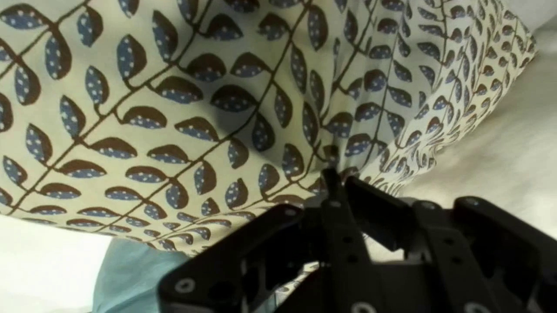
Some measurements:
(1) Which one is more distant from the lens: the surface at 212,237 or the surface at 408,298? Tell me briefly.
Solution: the surface at 212,237
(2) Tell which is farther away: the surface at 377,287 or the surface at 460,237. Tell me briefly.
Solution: The more distant is the surface at 460,237.
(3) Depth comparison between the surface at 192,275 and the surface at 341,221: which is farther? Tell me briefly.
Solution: The surface at 341,221 sits farther back.
